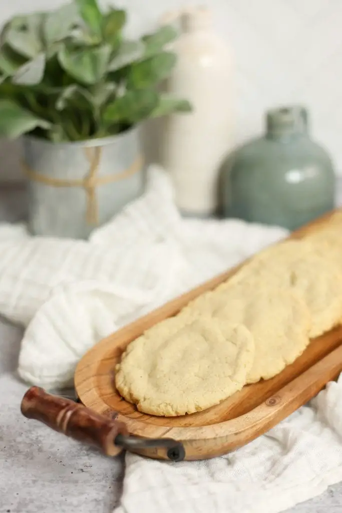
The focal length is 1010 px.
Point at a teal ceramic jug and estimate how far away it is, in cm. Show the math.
Location: (279, 174)
Edge pixels: (245, 219), (306, 111)
Size in the image = √((306 - 245)² + (219 - 111)²) = 124 px
Physical size ≈ 14.2 cm
Distance = focal length × physical size / size in the image = 1010 × 14.2 / 124 = 115.7 cm
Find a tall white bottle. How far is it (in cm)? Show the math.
Location: (206, 119)
Edge pixels: (195, 215), (202, 8)
Size in the image = √((202 - 195)² + (215 - 8)²) = 207 px
Physical size ≈ 24.4 cm
Distance = focal length × physical size / size in the image = 1010 × 24.4 / 207 = 119.1 cm
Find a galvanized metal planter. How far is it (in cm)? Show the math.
Location: (80, 182)
Edge pixels: (29, 206), (141, 154)
Size in the image = √((141 - 29)² + (206 - 154)²) = 123 px
Physical size ≈ 13.4 cm
Distance = focal length × physical size / size in the image = 1010 × 13.4 / 123 = 110.0 cm
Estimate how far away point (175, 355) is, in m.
0.882
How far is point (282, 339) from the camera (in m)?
0.905
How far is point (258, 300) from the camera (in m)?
0.944
